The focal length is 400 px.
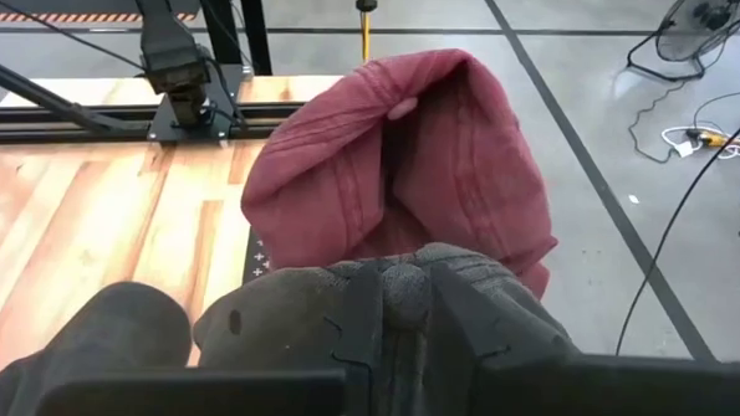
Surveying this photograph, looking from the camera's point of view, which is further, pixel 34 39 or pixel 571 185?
pixel 34 39

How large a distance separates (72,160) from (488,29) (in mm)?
2745

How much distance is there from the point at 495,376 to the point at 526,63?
9.059 feet

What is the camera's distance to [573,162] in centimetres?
192.8

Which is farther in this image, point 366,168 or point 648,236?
point 648,236

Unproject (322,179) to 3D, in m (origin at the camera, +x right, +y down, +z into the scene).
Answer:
(-0.025, -0.015, 0.211)

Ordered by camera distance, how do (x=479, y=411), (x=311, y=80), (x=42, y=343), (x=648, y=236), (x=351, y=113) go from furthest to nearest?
(x=648, y=236)
(x=311, y=80)
(x=42, y=343)
(x=351, y=113)
(x=479, y=411)

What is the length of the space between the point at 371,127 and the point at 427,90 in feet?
0.113

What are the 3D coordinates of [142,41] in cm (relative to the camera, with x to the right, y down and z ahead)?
(-30.1, -22.0, 52.3)

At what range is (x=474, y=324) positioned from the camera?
0.072 m

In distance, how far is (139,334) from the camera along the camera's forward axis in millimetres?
403

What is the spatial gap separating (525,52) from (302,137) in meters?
2.756

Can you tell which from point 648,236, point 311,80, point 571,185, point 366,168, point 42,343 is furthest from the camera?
point 571,185

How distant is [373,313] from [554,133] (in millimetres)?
2231

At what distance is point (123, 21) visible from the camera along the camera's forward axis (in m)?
2.560

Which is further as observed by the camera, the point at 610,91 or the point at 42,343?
the point at 610,91

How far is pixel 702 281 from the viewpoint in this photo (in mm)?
1521

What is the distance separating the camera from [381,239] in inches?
9.75

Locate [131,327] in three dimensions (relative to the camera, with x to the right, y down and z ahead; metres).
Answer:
(-0.247, 0.123, 0.405)

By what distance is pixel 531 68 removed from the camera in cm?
244.9

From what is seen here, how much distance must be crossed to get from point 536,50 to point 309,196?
282.4 cm

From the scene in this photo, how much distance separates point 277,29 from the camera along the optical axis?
8.660 feet

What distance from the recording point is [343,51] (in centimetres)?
249.2
